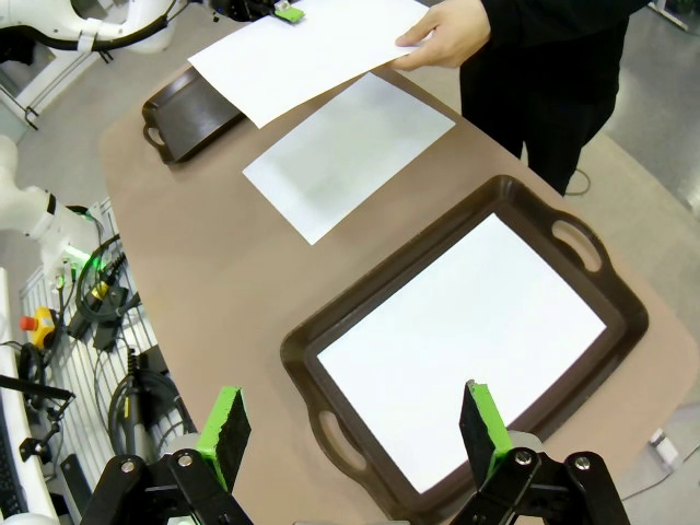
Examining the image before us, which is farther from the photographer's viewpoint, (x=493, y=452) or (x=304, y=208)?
(x=304, y=208)

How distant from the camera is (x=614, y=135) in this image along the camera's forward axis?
1.496 meters

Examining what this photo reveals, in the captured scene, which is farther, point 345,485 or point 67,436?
point 67,436

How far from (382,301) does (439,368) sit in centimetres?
11.0

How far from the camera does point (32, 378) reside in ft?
2.456

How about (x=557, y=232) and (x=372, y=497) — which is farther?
(x=557, y=232)

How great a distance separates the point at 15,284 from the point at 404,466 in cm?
296.0

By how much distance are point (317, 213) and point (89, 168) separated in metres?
2.625

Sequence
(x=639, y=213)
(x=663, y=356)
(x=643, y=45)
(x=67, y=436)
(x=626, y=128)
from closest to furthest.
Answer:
1. (x=663, y=356)
2. (x=67, y=436)
3. (x=639, y=213)
4. (x=626, y=128)
5. (x=643, y=45)

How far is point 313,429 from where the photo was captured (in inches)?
16.74

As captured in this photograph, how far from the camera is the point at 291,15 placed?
43.7 centimetres

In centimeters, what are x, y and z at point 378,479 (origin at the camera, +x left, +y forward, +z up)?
(-3.1, 41.1, -23.6)

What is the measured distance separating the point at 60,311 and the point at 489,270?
3.071ft

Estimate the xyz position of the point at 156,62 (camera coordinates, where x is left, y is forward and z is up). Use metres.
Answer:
(1.624, 2.679, 1.758)

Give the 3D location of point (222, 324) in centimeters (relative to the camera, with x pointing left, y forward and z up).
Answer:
(18.6, 54.6, -7.3)

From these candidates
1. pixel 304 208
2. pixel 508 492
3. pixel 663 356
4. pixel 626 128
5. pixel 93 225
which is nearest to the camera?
pixel 508 492

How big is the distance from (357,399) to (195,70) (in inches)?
31.67

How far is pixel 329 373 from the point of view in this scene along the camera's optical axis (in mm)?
476

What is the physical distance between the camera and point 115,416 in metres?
0.671

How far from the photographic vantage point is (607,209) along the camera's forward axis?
1.380m

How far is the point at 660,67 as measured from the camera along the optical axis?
158.5 cm

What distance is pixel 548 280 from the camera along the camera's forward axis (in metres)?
0.454

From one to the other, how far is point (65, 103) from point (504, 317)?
438.9 cm
